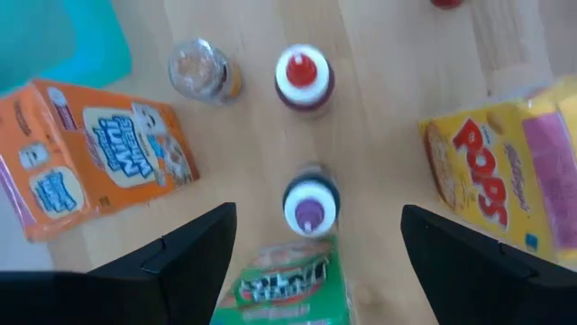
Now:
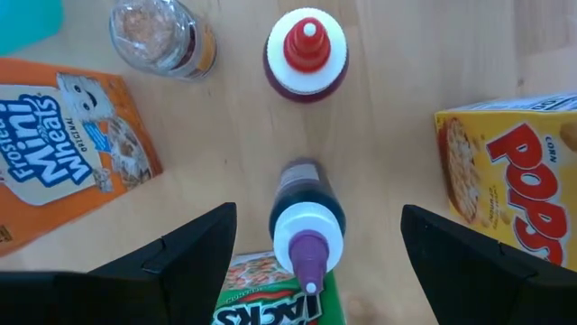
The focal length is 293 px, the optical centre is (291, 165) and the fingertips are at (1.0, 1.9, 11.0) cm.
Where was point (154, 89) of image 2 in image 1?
[196, 113]
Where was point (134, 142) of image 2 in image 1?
[180, 153]
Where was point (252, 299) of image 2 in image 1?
[272, 272]
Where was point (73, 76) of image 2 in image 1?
[141, 104]
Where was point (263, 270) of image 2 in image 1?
[282, 255]
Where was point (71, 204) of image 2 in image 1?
[141, 190]
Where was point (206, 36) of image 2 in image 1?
[234, 71]
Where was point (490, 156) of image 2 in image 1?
[455, 147]
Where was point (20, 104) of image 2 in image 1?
[112, 121]
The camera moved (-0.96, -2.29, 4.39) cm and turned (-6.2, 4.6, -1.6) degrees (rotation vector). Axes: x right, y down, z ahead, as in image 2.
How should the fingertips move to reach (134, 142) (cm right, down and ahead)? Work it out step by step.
Match in image 1: (180, 153)
Lens distortion: small
Without the rotation = (180, 153) rotated by (6.2, -4.6, 1.6) degrees = (152, 116)
Shift in y = 116 - 142 = -26 px
Pixels from centre = 116 - 165 = -49 px
Depth = (focal length * move down - pixels from centre * move ahead) / shift = (293 * (-2.29) - (-49) * 4.39) / (-26) = (-670.97 - (-215.11)) / (-26) = -455.86 / (-26) = 17.5 cm
Right of the camera = (x - centre x) * depth / focal length = (134 - 291) * 17.5 / 293 = -9.4 cm
Down from the camera = (y - centre y) * depth / focal length = (142 - 165) * 17.5 / 293 = -1.4 cm
Offset = (right, down, depth) - fingertips = (-9.4, -1.4, 17.5) - (1.0, 1.9, 11.0) = (-10.4, -3.3, 6.5) cm
Between the fingers? no
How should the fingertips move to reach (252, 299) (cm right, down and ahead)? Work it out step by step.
Match in image 1: (272, 272)
Lens distortion: small
Without the rotation = (272, 272) rotated by (6.2, -4.6, 1.6) degrees = (247, 237)
Shift in y = 237 - 299 = -62 px
Pixels from centre = 237 - 165 = 72 px
Depth = (focal length * move down - pixels from centre * move ahead) / shift = (293 * (-2.29) - 72 * 4.39) / (-62) = (-670.97 - 316.08) / (-62) = -987.05 / (-62) = 15.9 cm
Right of the camera = (x - centre x) * depth / focal length = (252 - 291) * 15.9 / 293 = -2.1 cm
Down from the camera = (y - centre y) * depth / focal length = (299 - 165) * 15.9 / 293 = 7.3 cm
Offset = (right, down, depth) - fingertips = (-2.1, 7.3, 15.9) - (1.0, 1.9, 11.0) = (-3.1, 5.4, 4.9) cm
Between the fingers? no
